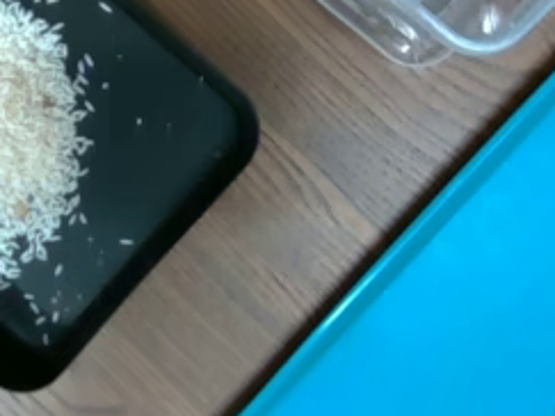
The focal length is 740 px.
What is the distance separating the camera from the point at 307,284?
39.5 centimetres

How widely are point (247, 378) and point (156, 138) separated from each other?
0.14m

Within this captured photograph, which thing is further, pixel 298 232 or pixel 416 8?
pixel 298 232

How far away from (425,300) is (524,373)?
65 millimetres

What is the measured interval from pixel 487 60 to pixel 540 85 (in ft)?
0.10

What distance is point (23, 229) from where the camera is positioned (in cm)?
38.1

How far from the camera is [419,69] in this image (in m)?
0.38

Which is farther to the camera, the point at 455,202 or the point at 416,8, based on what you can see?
the point at 455,202

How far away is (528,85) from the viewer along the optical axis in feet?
1.26

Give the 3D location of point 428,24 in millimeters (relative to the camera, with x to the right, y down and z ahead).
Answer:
(70, -87, 352)

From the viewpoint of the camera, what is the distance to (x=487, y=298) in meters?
0.40

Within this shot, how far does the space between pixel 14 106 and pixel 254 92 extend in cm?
12.4

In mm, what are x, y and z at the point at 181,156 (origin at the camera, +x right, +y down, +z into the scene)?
(-50, -27, 380)

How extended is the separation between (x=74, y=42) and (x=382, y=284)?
202mm

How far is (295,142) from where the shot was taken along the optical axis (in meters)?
0.38

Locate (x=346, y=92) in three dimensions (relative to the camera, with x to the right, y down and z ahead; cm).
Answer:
(3.4, -5.9, 38.1)

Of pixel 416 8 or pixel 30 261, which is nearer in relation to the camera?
pixel 416 8

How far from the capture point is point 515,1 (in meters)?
0.37

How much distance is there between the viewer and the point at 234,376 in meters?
0.40

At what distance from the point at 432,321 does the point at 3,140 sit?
242 mm

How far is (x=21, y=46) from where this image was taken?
0.37 meters
